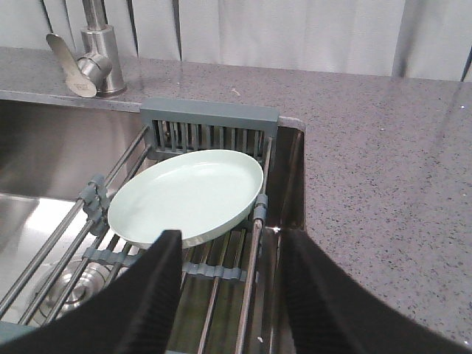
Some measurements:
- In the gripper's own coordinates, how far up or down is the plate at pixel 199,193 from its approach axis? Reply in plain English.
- The gripper's vertical error to the plate at pixel 199,193, expressed in its own frame, is 12.6 cm down.
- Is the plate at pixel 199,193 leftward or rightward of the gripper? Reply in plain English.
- Measured against the claw, the plate at pixel 199,193 lies left.
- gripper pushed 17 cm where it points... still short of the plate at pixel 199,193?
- Yes.
